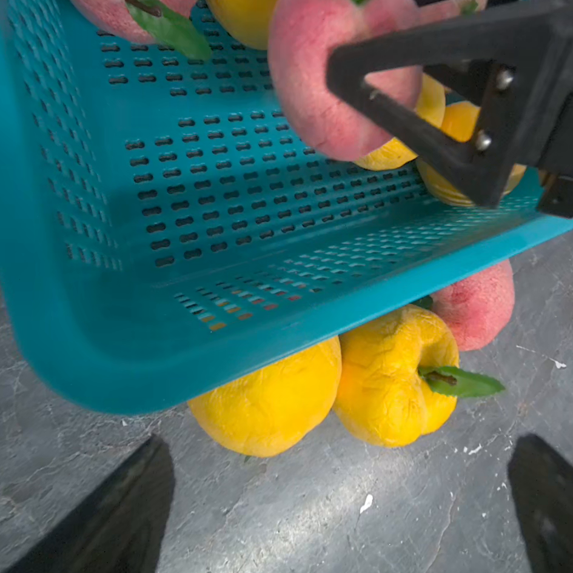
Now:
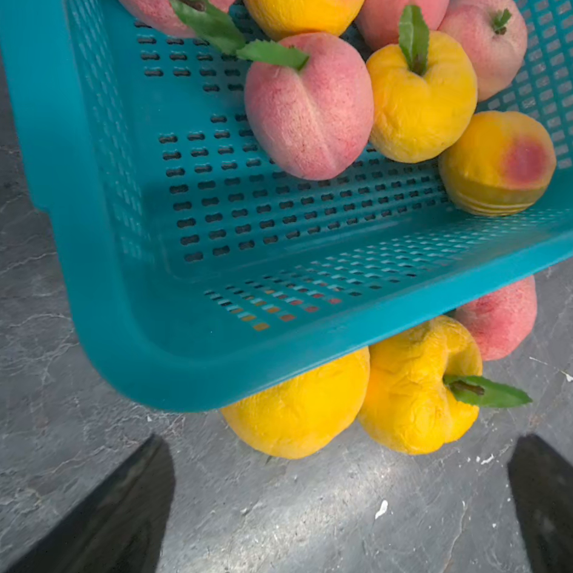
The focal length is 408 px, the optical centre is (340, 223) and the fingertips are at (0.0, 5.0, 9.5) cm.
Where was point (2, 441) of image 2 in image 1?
out of view
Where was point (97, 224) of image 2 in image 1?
[36, 235]
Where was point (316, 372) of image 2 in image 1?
[280, 369]
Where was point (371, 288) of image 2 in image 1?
[334, 284]
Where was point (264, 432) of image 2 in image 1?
[233, 431]
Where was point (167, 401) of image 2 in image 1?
[117, 406]
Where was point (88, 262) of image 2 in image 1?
[27, 273]
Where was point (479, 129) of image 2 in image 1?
[452, 120]
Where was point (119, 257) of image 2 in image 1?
[63, 266]
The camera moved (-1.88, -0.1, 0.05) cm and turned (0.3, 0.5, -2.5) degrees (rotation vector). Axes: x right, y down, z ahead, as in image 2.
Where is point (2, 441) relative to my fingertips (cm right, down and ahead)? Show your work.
Same point in image 1: out of view, so can't triangulate
Estimated depth ≈ 17.3 cm
Right of the camera ≈ -14.4 cm
Down from the camera ≈ 8.7 cm
From the fingertips = (right, down, depth) − fingertips = (-14.4, 8.7, 17.3) − (0.0, 5.0, 9.5) = (-14.4, 3.7, 7.8) cm
Would closing now pinch that exact spot? no
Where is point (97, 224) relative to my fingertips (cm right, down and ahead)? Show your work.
Same point in image 1: (36, 235)
Lens distortion: small
Corrected for the turn = (36, 235) rotated by (-0.3, -0.5, 2.5) degrees = (30, 224)
Shift in x = 30 − 97 = -67 px
Pixels from centre = 30 − 340 = -310 px
Depth = (focal length × move right − pixels from centre × move ahead) ÷ shift = (408 × (-1.88) − (-310) × 0.05) ÷ (-67) = (-767.04 − (-15.5)) ÷ (-67) = -751.54 ÷ (-67) = 11.2 cm
Right of the camera = (x − centre x) × depth ÷ focal length = (97 − 340) × 11.2 ÷ 408 = -6.7 cm
Down from the camera = (y − centre y) × depth ÷ focal length = (224 − 223) × 11.2 ÷ 408 = 0.0 cm
From the fingertips = (right, down, depth) − fingertips = (-6.7, 0.0, 11.2) − (0.0, 5.0, 9.5) = (-6.7, -5.0, 1.7) cm
Would closing now pinch that exact spot? no
